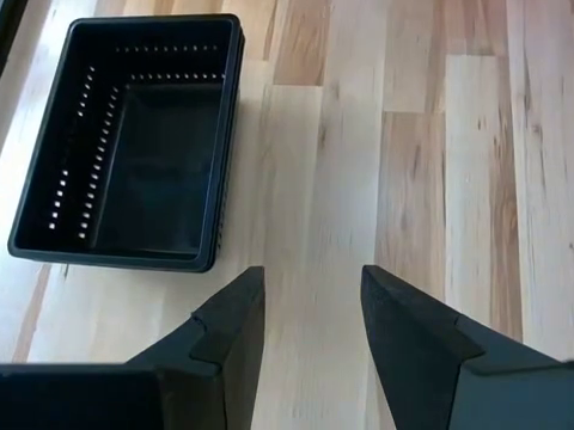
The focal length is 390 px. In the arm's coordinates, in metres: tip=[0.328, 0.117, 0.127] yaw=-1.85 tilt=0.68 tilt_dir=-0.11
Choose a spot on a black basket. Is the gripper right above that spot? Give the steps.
Black basket: pixel (121, 208)
Where the gripper would land: (330, 320)
Gap right in the image ≈ -0.144 m
Gap up in the image ≈ 0.077 m
Image right, in the arm's axes = (cos(yaw), sin(yaw)) = (cos(-1.85), sin(-1.85)) = (-0.276, -0.961)
Image up, in the arm's axes = (-sin(yaw), cos(yaw)) = (0.961, -0.276)
Move = gap right · image right + gap up · image up = -0.144 · (-0.276, -0.961) + 0.077 · (0.961, -0.276) = (0.114, 0.117) m
Goal = tip + move = (0.328, 0.117) + (0.114, 0.117) = (0.442, 0.234) m
Length of the move = √(0.114² + 0.117²) = 0.163 m
Lined up (within 0.02 m)? 0.163 ≥ 0.02, so no
